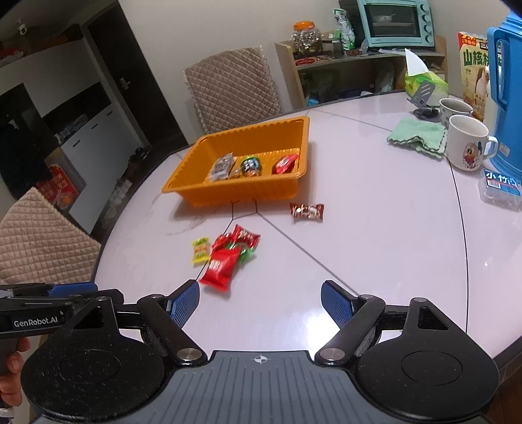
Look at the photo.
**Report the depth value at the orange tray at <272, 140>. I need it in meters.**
Roughly 0.525 m from the viewpoint.

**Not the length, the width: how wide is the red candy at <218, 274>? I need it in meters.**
0.035 m

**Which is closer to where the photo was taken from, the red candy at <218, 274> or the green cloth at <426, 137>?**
Looks like the red candy.

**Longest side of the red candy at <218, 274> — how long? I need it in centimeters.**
My estimate is 5.9 cm.

